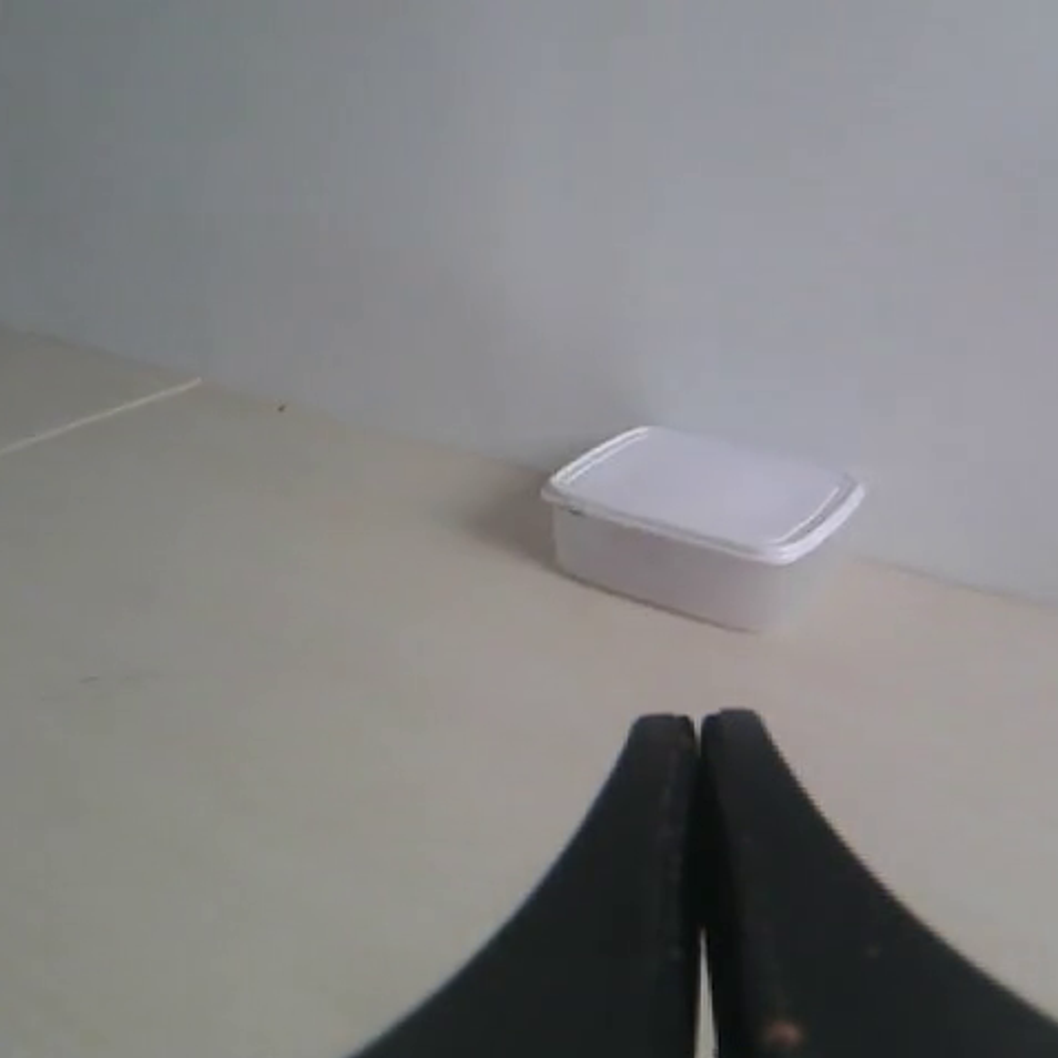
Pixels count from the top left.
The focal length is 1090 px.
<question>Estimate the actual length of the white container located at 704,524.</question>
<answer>7.3 inches</answer>
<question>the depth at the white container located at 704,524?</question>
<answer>25.8 inches</answer>
